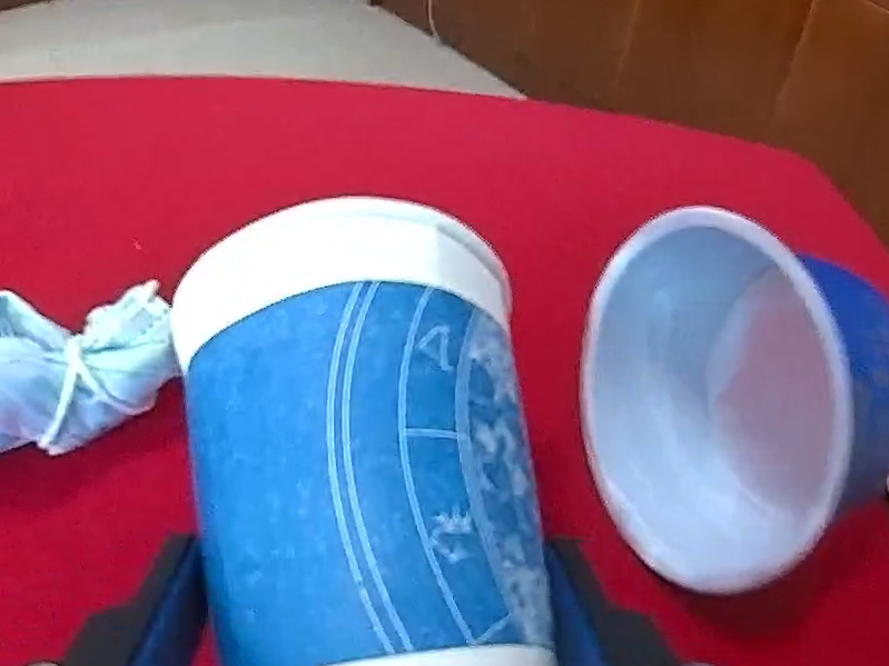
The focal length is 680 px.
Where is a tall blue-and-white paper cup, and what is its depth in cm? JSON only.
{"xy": [365, 486], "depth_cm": 9.5}
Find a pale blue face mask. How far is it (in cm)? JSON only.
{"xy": [31, 386], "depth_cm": 15.2}
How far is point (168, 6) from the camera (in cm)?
194.4
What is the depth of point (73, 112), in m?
0.31
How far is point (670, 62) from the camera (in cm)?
111.6
